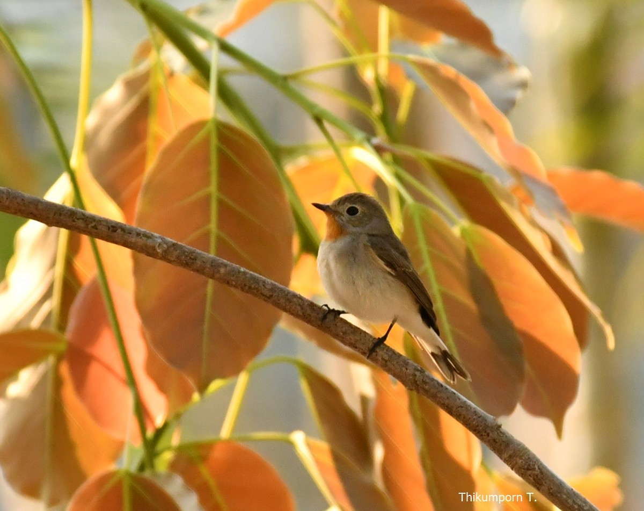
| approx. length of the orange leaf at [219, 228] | 110mm |
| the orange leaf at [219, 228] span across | 65mm |
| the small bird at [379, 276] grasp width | 48mm |
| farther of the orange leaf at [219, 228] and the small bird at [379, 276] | the small bird |
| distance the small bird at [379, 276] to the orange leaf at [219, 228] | 124mm |
